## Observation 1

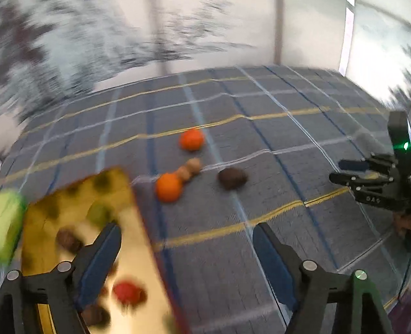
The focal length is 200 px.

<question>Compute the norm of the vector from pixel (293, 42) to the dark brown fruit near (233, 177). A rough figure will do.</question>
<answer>81cm.</answer>
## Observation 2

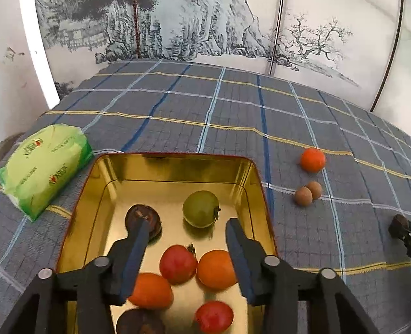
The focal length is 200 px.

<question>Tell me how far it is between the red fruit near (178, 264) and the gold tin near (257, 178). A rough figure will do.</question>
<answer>11cm.</answer>
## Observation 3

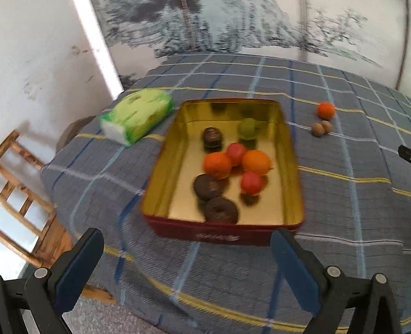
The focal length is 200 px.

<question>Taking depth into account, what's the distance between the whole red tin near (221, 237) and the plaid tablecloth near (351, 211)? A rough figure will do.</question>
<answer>19cm.</answer>
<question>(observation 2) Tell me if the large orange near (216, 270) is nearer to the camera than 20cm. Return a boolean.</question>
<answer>True</answer>
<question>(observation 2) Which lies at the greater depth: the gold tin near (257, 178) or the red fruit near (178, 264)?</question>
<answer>The gold tin.</answer>
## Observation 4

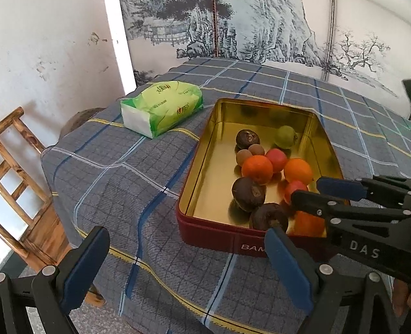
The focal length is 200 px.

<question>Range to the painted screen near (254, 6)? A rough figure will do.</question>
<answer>60cm.</answer>
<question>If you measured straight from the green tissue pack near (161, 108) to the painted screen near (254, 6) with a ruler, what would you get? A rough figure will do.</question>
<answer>68cm.</answer>
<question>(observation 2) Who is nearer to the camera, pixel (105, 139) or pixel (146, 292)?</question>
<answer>Pixel (146, 292).</answer>
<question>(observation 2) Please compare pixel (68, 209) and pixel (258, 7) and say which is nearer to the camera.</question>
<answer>Pixel (68, 209).</answer>
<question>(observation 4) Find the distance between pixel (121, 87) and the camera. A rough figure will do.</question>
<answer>105cm.</answer>
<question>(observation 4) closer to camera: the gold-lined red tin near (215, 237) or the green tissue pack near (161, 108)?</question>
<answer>The gold-lined red tin.</answer>
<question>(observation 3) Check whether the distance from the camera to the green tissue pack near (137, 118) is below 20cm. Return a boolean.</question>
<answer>False</answer>
